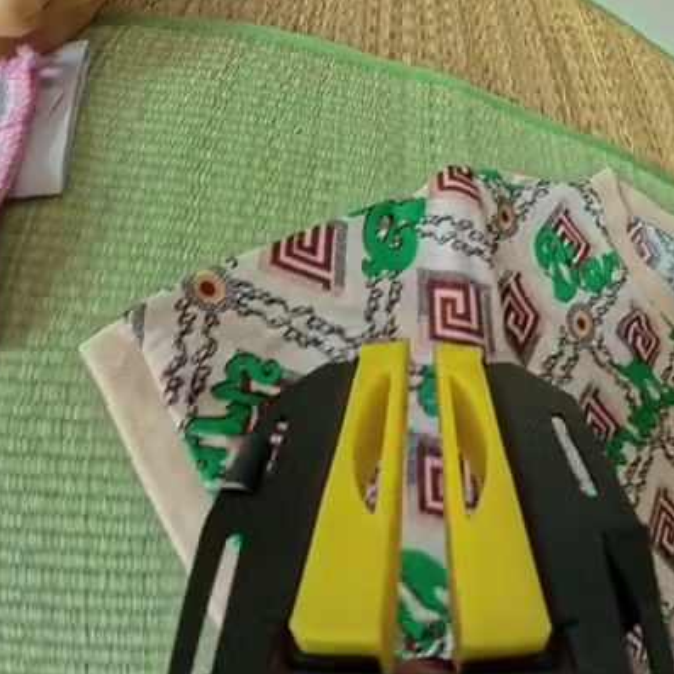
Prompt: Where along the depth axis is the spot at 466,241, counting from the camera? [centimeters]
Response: About 21.9 centimeters.

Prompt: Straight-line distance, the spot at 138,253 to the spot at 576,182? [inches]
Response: The distance is about 10.2 inches.

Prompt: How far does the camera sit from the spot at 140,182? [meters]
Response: I'd estimate 0.195 meters.

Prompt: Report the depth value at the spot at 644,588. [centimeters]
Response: Depth: 5.8 centimeters.

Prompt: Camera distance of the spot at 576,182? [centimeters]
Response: The depth is 27.5 centimeters.

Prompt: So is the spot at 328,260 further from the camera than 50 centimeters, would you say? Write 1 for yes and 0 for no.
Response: 0

